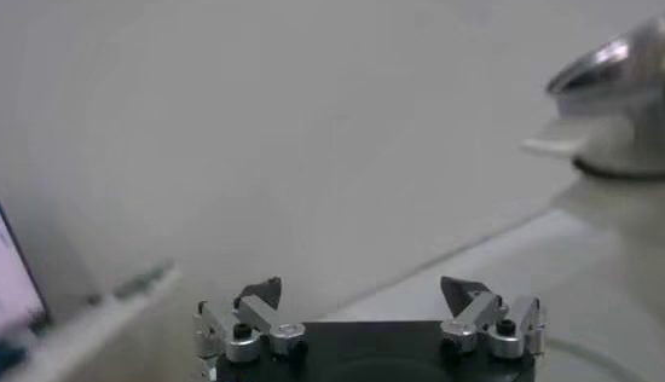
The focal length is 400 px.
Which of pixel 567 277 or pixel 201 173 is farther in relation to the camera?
pixel 201 173

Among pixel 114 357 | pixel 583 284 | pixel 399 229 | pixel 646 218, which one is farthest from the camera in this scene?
pixel 114 357

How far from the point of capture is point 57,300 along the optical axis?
2.385ft

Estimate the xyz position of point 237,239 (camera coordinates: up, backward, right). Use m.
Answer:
(-0.084, -0.689, -0.163)

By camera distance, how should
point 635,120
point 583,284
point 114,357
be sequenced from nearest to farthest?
point 635,120, point 583,284, point 114,357

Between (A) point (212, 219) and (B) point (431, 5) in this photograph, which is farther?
(A) point (212, 219)

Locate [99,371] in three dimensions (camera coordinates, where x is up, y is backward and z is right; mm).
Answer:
(-342, -756, -442)

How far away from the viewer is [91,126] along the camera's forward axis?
677 millimetres

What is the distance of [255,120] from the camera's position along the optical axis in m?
0.650

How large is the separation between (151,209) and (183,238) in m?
0.074

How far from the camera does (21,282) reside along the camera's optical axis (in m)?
0.652

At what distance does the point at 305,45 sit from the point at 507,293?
45.9 cm

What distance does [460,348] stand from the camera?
0.151 metres

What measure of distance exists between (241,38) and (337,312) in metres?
0.475

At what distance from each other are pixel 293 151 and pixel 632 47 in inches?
18.08

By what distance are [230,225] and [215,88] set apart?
0.749ft

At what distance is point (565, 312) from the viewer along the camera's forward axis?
1.329ft

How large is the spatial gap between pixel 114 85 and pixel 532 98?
67.5 cm

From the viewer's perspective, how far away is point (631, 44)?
38.8 cm

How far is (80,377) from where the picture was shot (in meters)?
0.761

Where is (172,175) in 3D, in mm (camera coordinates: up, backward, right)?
(26, -680, -272)

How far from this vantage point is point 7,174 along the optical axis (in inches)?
27.75

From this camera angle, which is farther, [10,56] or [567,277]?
[10,56]
